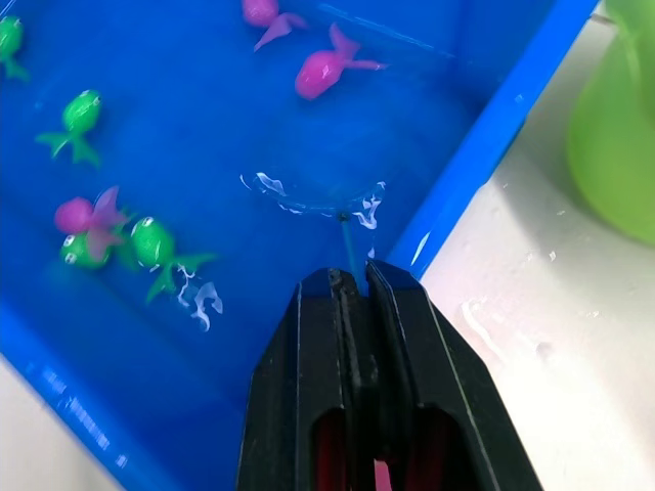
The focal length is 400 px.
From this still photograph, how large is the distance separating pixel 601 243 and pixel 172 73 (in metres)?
0.22

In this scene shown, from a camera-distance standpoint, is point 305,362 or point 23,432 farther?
point 23,432

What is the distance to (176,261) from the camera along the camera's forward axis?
0.18 metres

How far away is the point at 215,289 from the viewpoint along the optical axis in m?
0.17

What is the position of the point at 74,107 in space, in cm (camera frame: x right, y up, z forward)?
(-12.5, 6.6, 19.7)

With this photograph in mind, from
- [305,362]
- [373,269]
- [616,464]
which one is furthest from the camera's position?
[616,464]

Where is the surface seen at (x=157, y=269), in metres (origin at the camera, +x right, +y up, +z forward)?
(-0.076, -0.013, 0.179)

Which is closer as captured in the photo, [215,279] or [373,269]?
[373,269]

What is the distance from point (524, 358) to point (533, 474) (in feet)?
0.41

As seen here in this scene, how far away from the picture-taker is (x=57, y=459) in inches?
7.28

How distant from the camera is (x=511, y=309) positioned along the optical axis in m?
0.17

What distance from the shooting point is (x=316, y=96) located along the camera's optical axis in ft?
0.62

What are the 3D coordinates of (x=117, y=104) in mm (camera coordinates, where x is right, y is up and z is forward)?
(-109, 71, 208)

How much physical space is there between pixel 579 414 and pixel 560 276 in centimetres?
5.5

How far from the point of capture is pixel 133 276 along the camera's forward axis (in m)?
0.18

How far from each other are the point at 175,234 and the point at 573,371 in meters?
0.18

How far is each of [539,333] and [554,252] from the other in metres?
0.04

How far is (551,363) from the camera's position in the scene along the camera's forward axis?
0.16 m

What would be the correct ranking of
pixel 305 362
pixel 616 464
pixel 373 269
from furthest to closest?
1. pixel 616 464
2. pixel 373 269
3. pixel 305 362

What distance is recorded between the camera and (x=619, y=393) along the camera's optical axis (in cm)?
15.6

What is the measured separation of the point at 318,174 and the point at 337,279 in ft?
0.35

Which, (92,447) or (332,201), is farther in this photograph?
(332,201)

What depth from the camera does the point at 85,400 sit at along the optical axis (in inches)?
3.64
